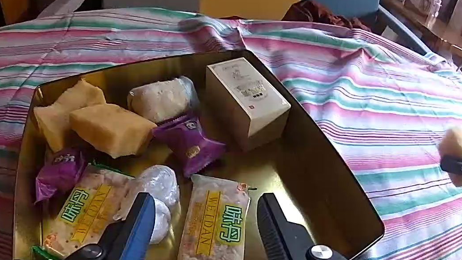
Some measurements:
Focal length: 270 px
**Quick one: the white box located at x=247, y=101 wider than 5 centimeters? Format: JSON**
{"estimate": true}

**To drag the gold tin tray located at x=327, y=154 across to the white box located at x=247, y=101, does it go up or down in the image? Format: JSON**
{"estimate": "up"}

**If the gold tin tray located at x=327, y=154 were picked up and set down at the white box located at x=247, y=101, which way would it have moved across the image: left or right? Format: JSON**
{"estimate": "left"}

